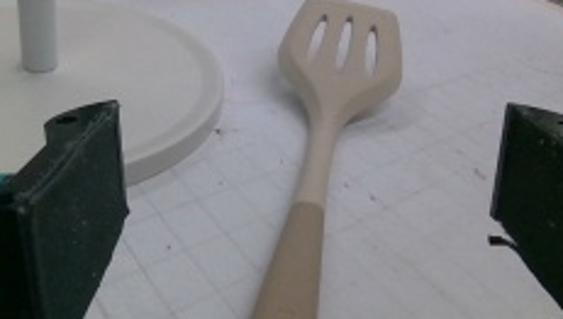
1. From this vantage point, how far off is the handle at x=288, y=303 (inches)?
7.6 inches.
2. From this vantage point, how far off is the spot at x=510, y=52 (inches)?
18.3 inches.
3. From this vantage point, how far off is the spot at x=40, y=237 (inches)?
2.7 inches.
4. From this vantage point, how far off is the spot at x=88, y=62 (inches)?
12.1 inches.
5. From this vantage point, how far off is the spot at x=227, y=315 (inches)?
7.8 inches.
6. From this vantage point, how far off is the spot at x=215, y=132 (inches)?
11.5 inches.
